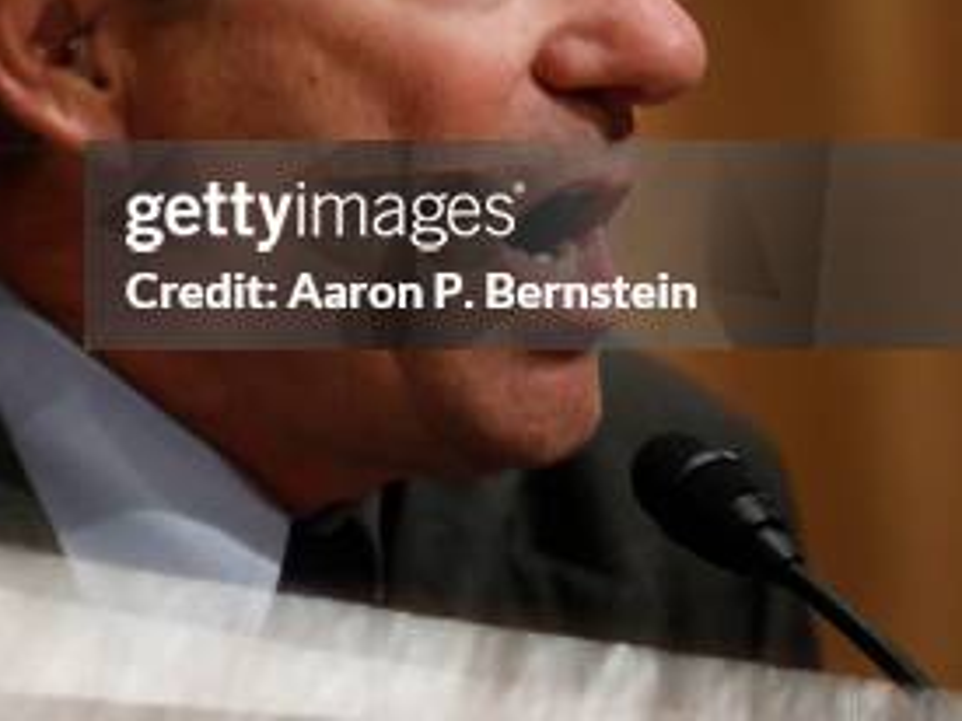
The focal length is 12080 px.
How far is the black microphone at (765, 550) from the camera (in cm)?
243.9
